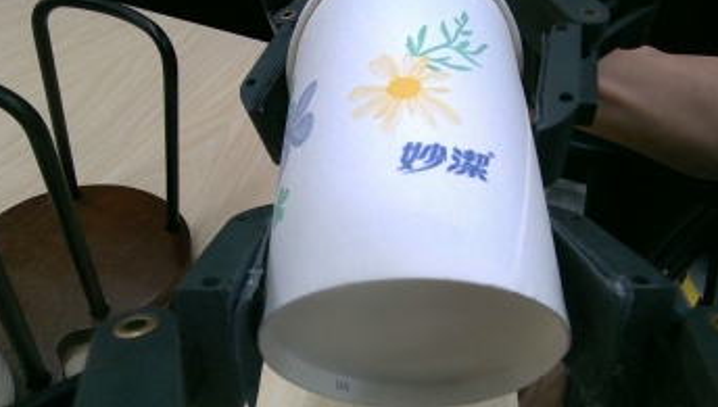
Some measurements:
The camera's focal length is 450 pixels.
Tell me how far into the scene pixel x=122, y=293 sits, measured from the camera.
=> Looks like 226 millimetres.
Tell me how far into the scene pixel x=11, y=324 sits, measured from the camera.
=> Looks like 159 millimetres.
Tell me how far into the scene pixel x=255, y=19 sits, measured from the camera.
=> Looks like 738 millimetres.
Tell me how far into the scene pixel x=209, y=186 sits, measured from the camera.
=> Looks like 318 millimetres.
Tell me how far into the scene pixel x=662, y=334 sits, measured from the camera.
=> Looks like 61 millimetres.
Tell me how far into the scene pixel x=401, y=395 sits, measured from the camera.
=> Looks like 86 millimetres.
